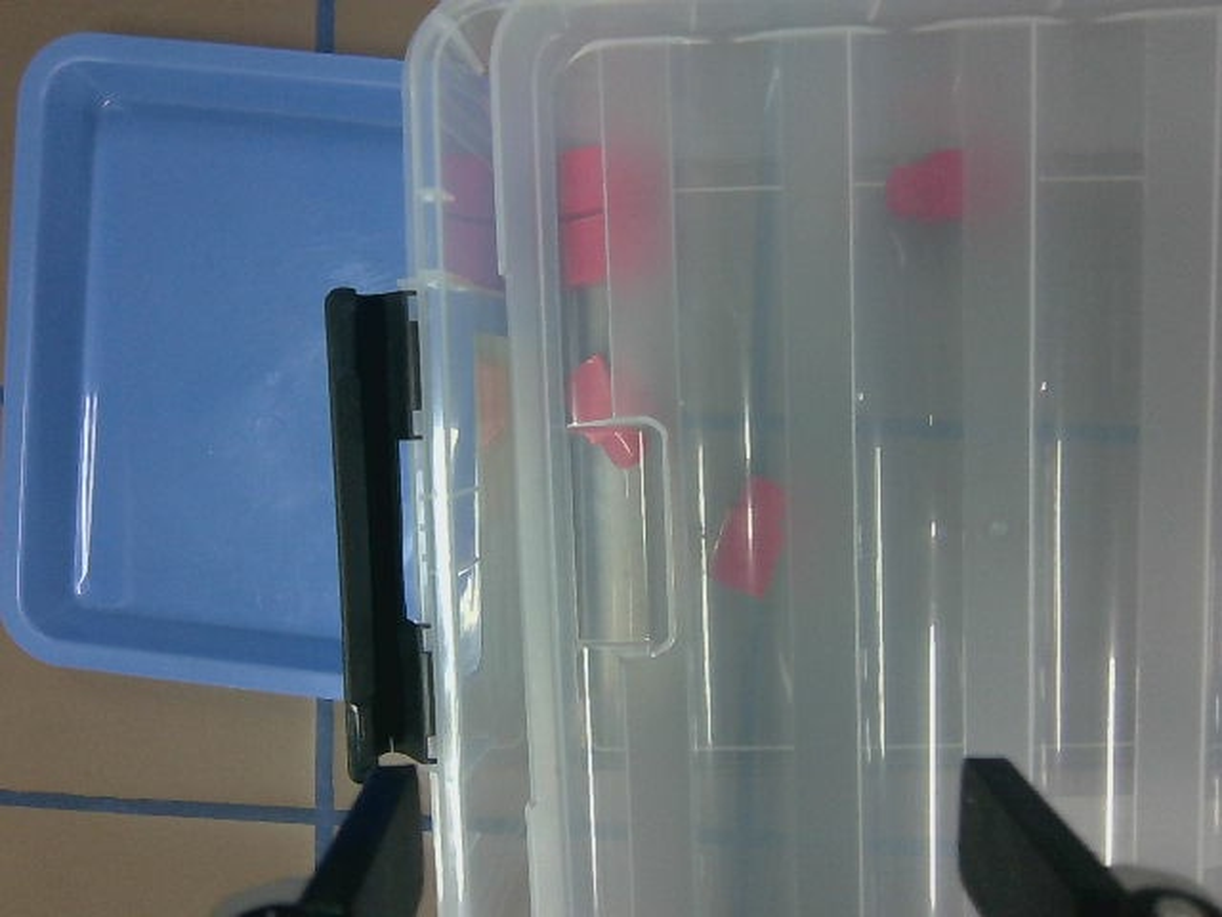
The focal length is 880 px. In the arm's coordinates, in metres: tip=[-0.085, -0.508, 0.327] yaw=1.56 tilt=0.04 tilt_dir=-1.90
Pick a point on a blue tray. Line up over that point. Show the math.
Blue tray: at (205, 186)
Where the gripper would land: (661, 510)
Error right in the picture: about -0.245 m
Error up in the picture: about 0.177 m
Picture right, in the arm's axes = (cos(yaw), sin(yaw)) = (cos(1.56), sin(1.56)) = (0.011, 1.000)
Picture up, in the arm's axes = (-sin(yaw), cos(yaw)) = (-1.000, 0.011)
Move = error right * picture right + error up * picture up = -0.245 * (0.011, 1.000) + 0.177 * (-1.000, 0.011) = (-0.180, -0.243) m
Goal = tip + move = (-0.085, -0.508) + (-0.180, -0.243) = (-0.265, -0.751) m
Distance to move = sqrt((-0.180)^2 + (-0.243)^2) = 0.302 m
Lined up before moving (within 0.02 m)? 0.302 >= 0.02, so no
